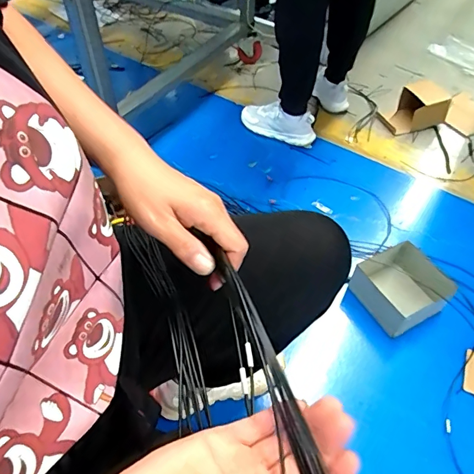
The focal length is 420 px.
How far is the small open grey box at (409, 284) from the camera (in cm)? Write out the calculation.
Opposite edges: (375, 255), (428, 318)
Real size ≈ 18.3 cm
Size in pixels = √((428 − 375)² + (318 − 255)²) = 82 px
Depth = focal length × real size ÷ size in pixels = 420 × 18.3 ÷ 82 = 93.7 cm
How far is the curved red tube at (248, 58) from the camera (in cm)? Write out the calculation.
Opposite edges: (237, 54), (262, 47)
Real size ≈ 9.4 cm
Size in pixels = √((262 − 237)² + (54 − 47)²) = 26 px
Depth = focal length × real size ÷ size in pixels = 420 × 9.4 ÷ 26 = 151.8 cm
